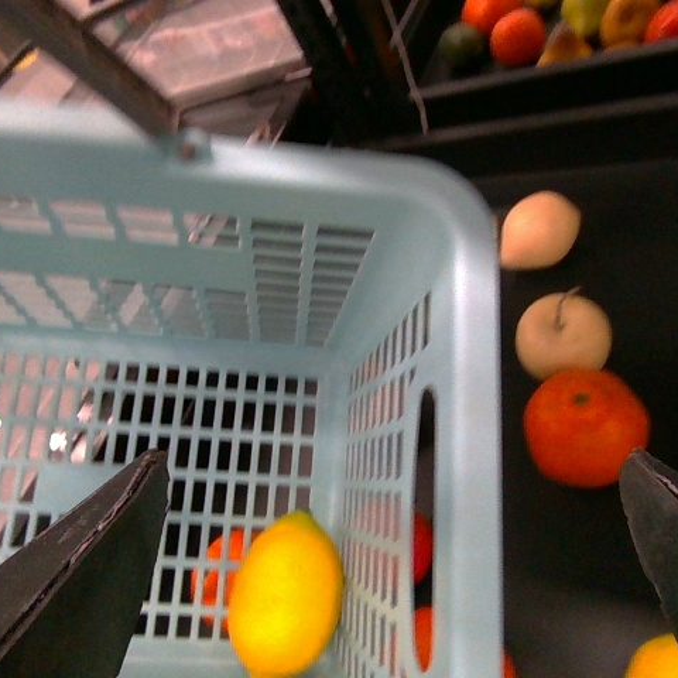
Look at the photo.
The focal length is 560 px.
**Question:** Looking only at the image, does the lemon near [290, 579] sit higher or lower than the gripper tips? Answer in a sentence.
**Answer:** In the image, the lemon near [290, 579] appears lower than the gripper tips.

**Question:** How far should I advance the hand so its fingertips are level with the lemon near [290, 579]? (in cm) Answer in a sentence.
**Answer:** The gripper's remaining advance to be level with the lemon near [290, 579] is 13.6cm.

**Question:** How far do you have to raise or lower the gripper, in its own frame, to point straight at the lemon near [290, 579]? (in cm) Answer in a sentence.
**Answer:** In the gripper's own frame, the vertical correction needed to align with the lemon near [290, 579] is 20.9cm down.

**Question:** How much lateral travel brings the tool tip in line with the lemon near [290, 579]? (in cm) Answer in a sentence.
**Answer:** Taken left-right from the claw, the lemon near [290, 579] is located 3.8cm left.

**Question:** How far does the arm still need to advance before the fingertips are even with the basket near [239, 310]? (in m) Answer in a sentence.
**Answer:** Along the tool axis, the basket near [239, 310] sits beyond the tool tip by 0.227m.

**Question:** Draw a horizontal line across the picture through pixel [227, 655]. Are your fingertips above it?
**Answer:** Yes.

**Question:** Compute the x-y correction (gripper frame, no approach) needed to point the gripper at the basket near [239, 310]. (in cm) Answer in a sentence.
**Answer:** The in-plane displacement from the gripper axis to the basket near [239, 310] amounts to 7.0cm left and 8.1cm down.

